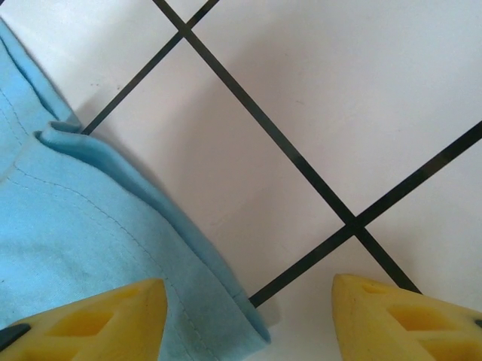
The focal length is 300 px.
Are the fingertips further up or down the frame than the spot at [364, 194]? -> down
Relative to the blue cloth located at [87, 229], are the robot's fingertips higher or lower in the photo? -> lower
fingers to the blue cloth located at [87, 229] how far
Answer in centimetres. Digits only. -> 7.6
